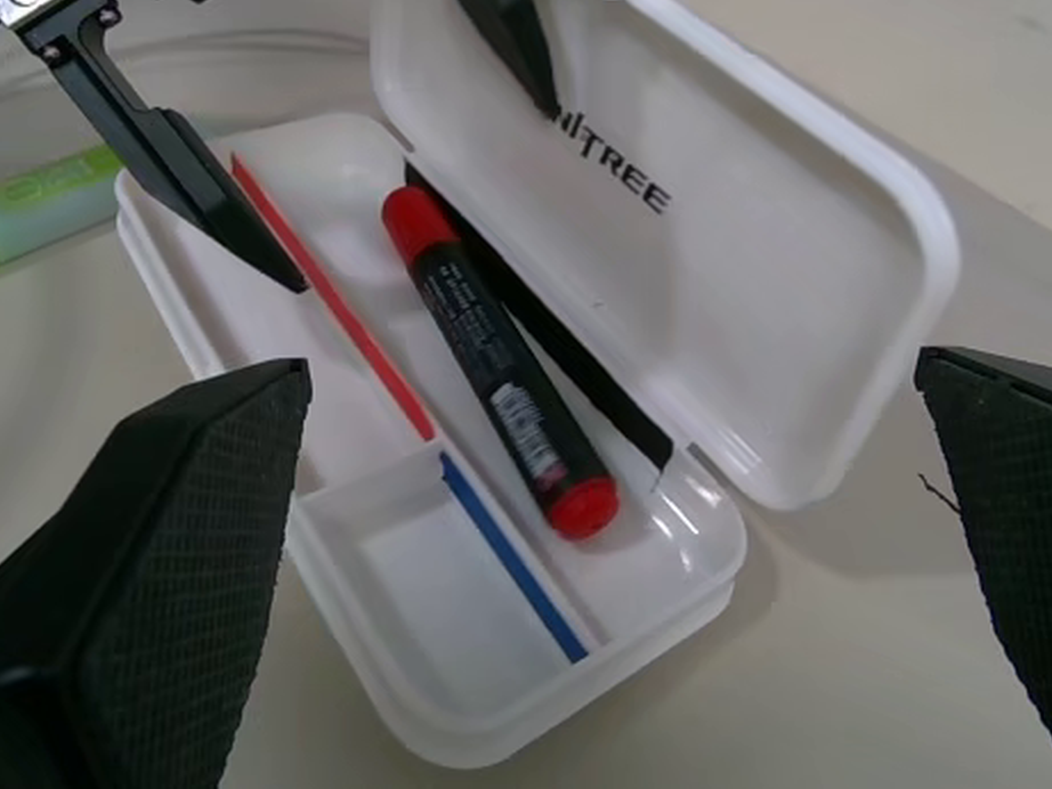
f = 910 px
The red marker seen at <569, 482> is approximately 1.6cm in width.
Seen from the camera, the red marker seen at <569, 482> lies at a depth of 20.0cm.
